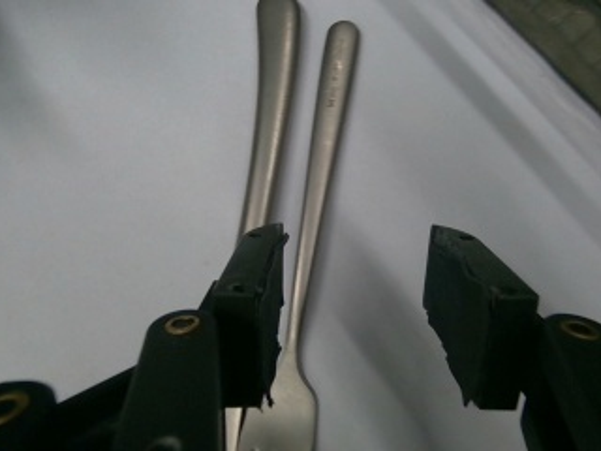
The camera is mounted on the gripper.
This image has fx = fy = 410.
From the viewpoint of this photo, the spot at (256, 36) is 0.164 m away.
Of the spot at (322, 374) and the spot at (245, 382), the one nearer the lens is the spot at (245, 382).
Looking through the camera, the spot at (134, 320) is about 0.147 m away.
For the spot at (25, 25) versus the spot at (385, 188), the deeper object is the spot at (25, 25).
